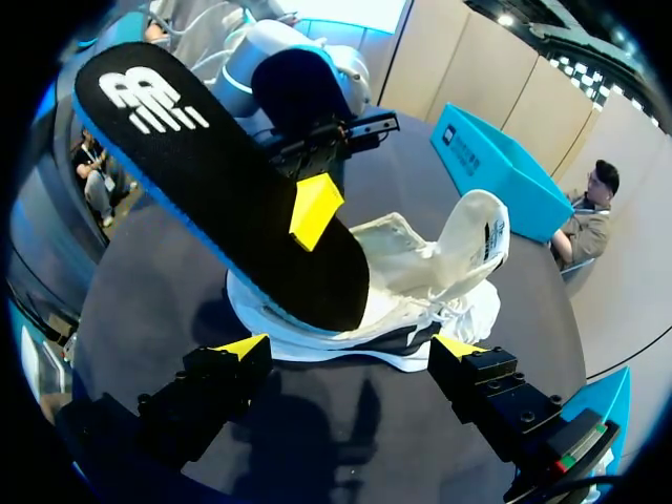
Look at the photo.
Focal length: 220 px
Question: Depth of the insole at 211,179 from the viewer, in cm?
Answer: 7.3 centimeters

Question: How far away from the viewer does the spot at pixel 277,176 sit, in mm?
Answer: 107 millimeters

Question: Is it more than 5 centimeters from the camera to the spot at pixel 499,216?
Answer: Yes

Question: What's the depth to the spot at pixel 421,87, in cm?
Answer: 143.3 centimeters

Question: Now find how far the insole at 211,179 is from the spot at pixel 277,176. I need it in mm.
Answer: 41 millimeters

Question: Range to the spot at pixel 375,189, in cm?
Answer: 36.8 centimeters

